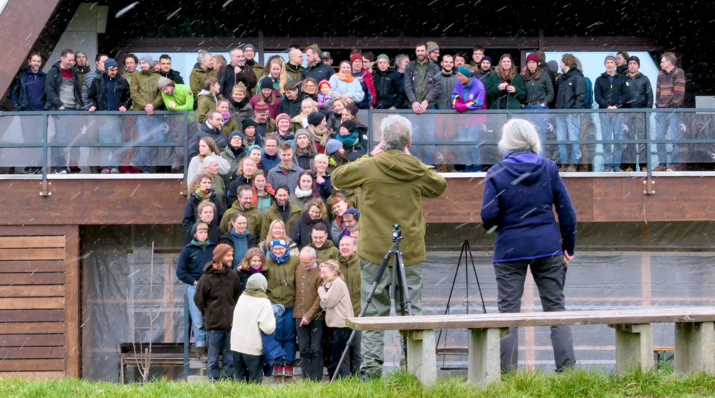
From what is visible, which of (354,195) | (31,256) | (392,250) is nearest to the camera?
(392,250)

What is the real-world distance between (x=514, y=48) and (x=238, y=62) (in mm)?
10045

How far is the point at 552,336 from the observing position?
36.9 feet

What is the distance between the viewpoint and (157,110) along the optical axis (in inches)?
893

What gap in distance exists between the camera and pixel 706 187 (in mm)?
23500

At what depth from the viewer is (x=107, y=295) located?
25234mm

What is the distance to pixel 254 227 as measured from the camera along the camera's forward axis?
759 inches

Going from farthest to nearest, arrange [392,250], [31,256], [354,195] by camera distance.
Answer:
[31,256]
[354,195]
[392,250]

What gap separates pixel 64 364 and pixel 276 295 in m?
6.23

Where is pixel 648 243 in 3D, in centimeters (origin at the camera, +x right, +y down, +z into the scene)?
(465, 71, 2605)

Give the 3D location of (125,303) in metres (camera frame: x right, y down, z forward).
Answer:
(-3.59, 1.62, 25.22)

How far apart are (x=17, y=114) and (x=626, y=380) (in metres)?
14.6

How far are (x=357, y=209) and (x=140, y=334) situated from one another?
22.3 feet

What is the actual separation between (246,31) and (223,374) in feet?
50.2

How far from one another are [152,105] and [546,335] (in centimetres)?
712

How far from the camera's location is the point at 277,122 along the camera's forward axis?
21.2m

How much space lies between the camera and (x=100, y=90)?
23.3m

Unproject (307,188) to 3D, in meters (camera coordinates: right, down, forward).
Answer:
(-0.59, -0.13, 19.34)

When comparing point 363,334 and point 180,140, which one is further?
point 180,140

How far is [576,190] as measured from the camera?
23.4 m

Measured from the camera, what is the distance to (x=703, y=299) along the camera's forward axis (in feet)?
83.7

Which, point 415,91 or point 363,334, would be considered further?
point 415,91

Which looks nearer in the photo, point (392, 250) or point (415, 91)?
point (392, 250)
